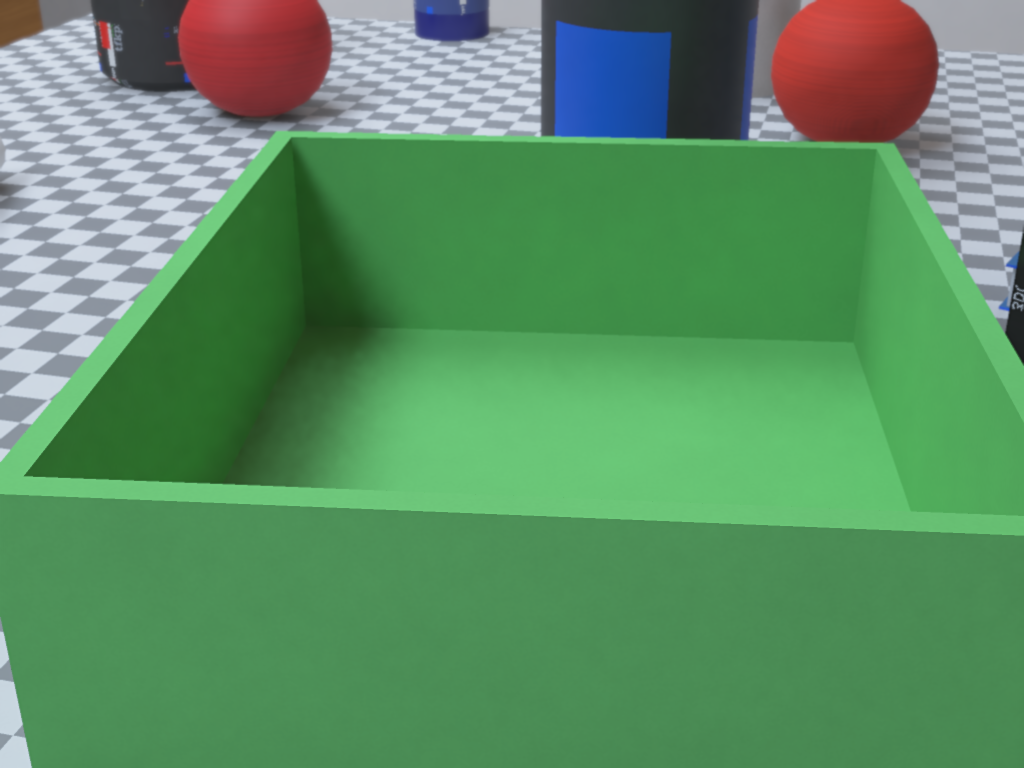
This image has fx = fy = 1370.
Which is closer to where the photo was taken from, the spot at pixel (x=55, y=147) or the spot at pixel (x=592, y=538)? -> the spot at pixel (x=592, y=538)
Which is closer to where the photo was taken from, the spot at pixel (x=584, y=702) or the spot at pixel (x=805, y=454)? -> the spot at pixel (x=584, y=702)
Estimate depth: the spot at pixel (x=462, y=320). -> 40.8 centimetres
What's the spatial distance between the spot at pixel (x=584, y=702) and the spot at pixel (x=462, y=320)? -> 20.1 centimetres
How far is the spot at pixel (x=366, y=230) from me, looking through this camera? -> 39.8 centimetres
